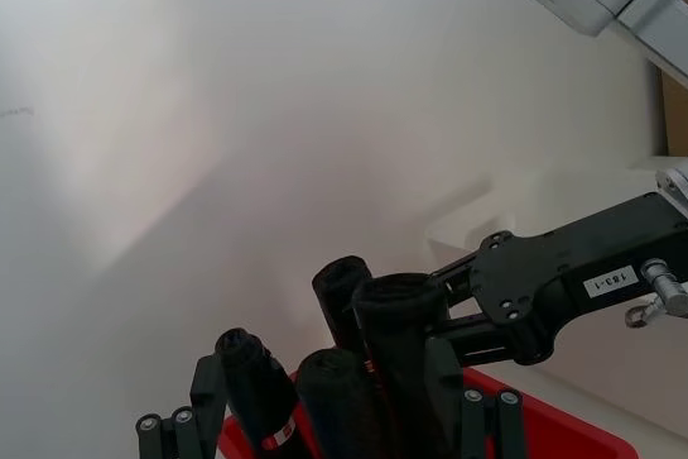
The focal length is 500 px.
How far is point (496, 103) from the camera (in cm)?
63.4
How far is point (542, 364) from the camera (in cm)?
42.9
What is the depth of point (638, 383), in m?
0.352
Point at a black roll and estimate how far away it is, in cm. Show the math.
Pixel: (341, 409)
Edge pixels: (311, 423), (377, 401)
Apparent size = √((377 − 311)² + (423 − 401)²) = 70 px
Real size ≈ 3.7 cm
Distance from the camera = focal length × real size ÷ apparent size = 500 × 3.7 ÷ 70 = 26.4 cm
